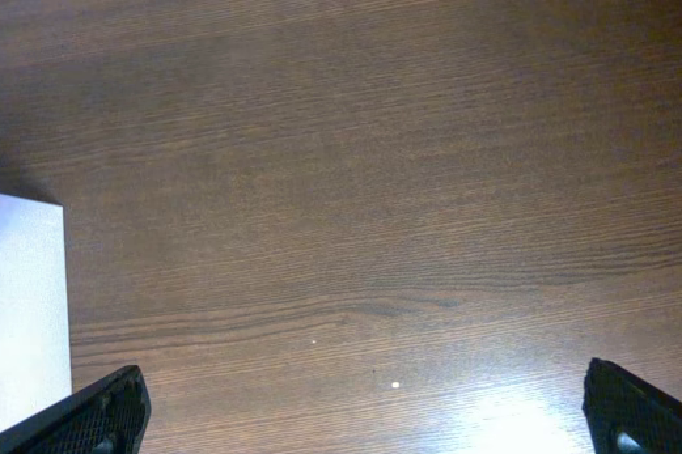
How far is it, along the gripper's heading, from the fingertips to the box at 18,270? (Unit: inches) I'd say 7.8 in.
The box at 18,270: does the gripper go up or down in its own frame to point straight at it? You'd move down.
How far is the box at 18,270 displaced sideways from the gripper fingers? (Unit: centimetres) Just about 24.6 cm to the left.
